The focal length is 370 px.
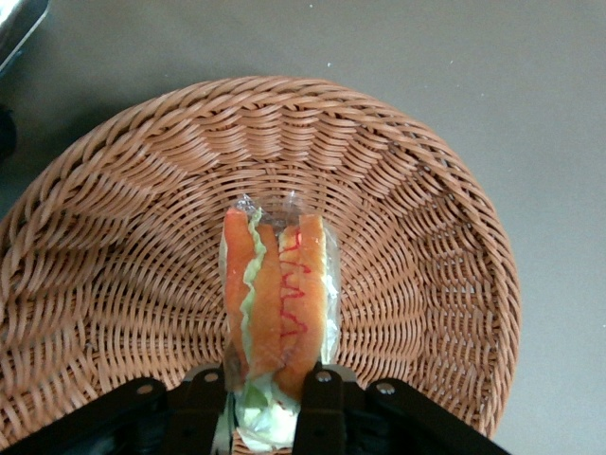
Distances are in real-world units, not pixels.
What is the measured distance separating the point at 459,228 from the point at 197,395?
17.1 centimetres

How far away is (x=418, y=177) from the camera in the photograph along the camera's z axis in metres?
0.209

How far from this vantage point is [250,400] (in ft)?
0.393

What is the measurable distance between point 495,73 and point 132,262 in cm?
27.5

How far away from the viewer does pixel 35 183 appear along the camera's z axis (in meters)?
0.160

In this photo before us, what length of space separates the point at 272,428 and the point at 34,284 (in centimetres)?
13.6

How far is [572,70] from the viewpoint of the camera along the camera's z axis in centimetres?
27.5

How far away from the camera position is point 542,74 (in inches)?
10.63

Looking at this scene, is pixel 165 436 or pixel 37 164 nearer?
pixel 165 436

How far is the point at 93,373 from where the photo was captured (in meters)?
0.215

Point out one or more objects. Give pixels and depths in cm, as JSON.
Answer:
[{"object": "sandwich", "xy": [276, 305], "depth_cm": 13.4}, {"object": "basket", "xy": [115, 238], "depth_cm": 20.7}]

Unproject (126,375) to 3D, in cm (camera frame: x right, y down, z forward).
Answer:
(-10.7, 8.6, 21.8)

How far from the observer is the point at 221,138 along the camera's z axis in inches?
7.68

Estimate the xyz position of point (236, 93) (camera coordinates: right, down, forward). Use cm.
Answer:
(-3.3, -6.6, 17.3)

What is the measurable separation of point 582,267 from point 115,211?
0.351 metres

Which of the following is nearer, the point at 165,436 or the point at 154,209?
the point at 165,436

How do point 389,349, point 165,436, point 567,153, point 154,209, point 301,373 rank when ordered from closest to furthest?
point 165,436 < point 301,373 < point 154,209 < point 389,349 < point 567,153

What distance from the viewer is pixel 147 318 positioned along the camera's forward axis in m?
0.216
